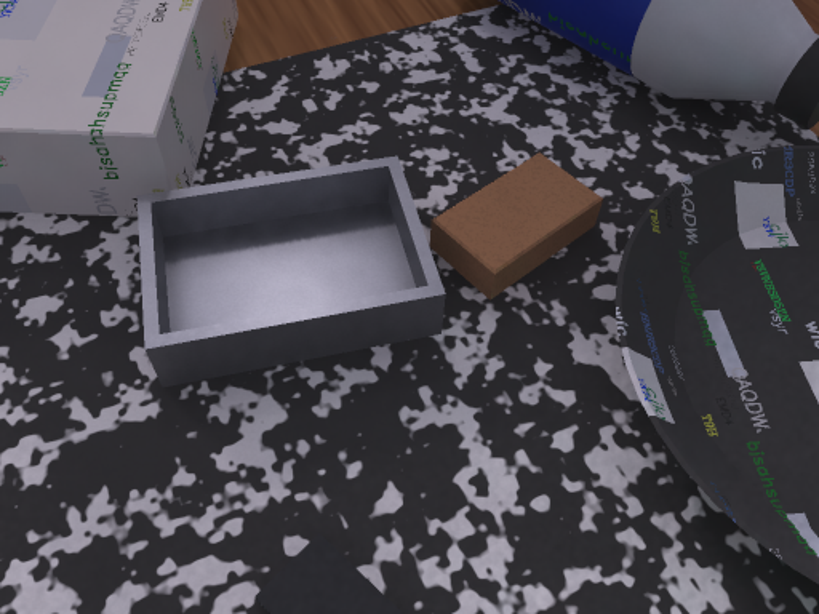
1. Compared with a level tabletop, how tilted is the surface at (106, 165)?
90°
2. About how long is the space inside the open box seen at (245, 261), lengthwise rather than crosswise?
3 inches
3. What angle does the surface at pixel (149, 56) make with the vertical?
90°
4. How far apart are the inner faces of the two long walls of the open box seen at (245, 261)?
2 inches
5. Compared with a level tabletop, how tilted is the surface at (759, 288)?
0°
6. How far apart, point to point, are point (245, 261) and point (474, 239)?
3 inches
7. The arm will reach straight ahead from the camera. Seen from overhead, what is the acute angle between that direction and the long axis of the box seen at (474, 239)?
48°
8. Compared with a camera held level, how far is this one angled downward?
53°
